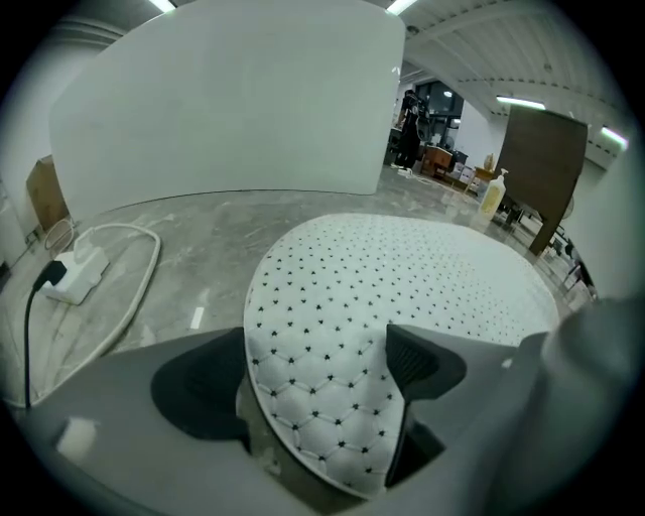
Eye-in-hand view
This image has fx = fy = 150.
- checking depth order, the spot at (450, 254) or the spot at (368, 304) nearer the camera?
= spot at (368, 304)
